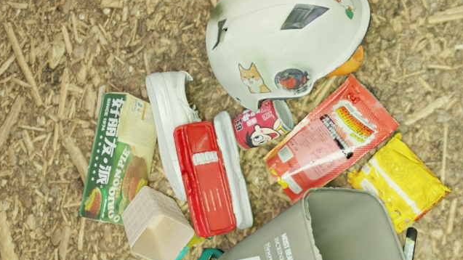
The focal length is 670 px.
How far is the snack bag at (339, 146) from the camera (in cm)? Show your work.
Endpoints: (282, 187), (377, 99)
True span ≈ 20.9 cm
Span in the image = √((377 − 282)² + (187 − 99)²) = 129 px
Distance from the camera = focal length × true span ÷ span in the image = 670 × 20.9 ÷ 129 = 108.6 cm
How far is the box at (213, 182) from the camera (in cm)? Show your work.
Endpoints: (198, 121), (223, 234)
True span ≈ 19.6 cm
Span in the image = √((223 − 198)² + (234 − 121)²) = 116 px
Distance from the camera = focal length × true span ÷ span in the image = 670 × 19.6 ÷ 116 = 113.2 cm
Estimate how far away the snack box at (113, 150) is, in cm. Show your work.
Endpoints: (134, 96), (107, 222)
True span ≈ 24.4 cm
Span in the image = √((134 − 107)² + (222 − 96)²) = 129 px
Distance from the camera = focal length × true span ÷ span in the image = 670 × 24.4 ÷ 129 = 126.7 cm
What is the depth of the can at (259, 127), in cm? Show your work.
Endpoints: (235, 136), (290, 111)
True span ≈ 10.4 cm
Span in the image = √((290 − 235)² + (136 − 111)²) = 60 px
Distance from the camera = focal length × true span ÷ span in the image = 670 × 10.4 ÷ 60 = 116.1 cm
